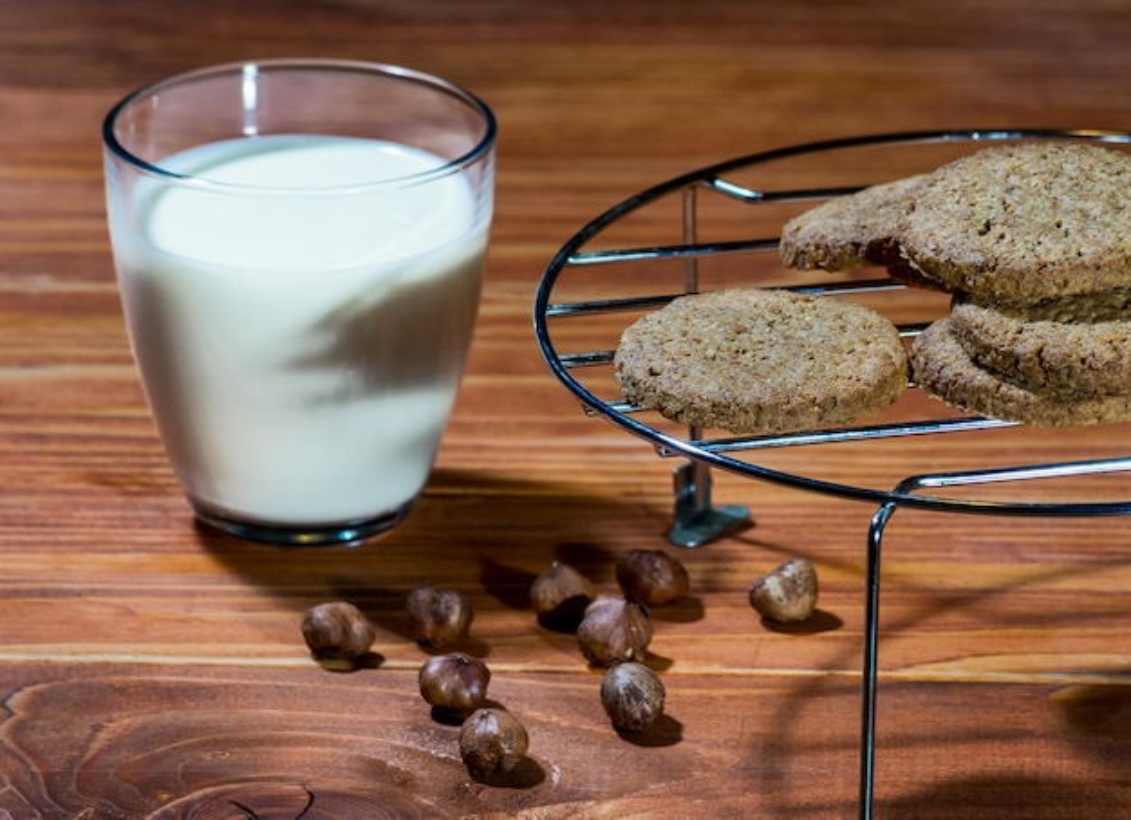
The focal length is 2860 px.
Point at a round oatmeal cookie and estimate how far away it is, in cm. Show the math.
Pixel: (763, 362)
Edge pixels: (615, 362), (904, 362)
Apparent size = 904 - 615 = 289 px
Physical size ~ 5.4 cm
Depth = focal length * physical size / apparent size = 2860 * 5.4 / 289 = 53.4 cm
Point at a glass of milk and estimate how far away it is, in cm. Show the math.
Pixel: (299, 284)
Edge pixels: (299, 60), (302, 540)
Apparent size = sqrt((302 - 299)**2 + (540 - 60)**2) = 480 px
Physical size ~ 10.3 cm
Depth = focal length * physical size / apparent size = 2860 * 10.3 / 480 = 61.4 cm
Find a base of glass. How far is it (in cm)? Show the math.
Pixel: (299, 530)
Edge pixels: (197, 519), (400, 522)
Apparent size = sqrt((400 - 197)**2 + (522 - 519)**2) = 203 px
Physical size ~ 4.5 cm
Depth = focal length * physical size / apparent size = 2860 * 4.5 / 203 = 63.4 cm
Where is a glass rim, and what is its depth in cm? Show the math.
Pixel: (304, 65)
Edge pixels: (102, 127), (495, 120)
Apparent size = sqrt((495 - 102)**2 + (127 - 120)**2) = 393 px
Physical size ~ 8.4 cm
Depth = focal length * physical size / apparent size = 2860 * 8.4 / 393 = 61.1 cm
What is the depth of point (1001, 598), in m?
0.61
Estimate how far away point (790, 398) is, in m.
0.52
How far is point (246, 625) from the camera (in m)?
0.61
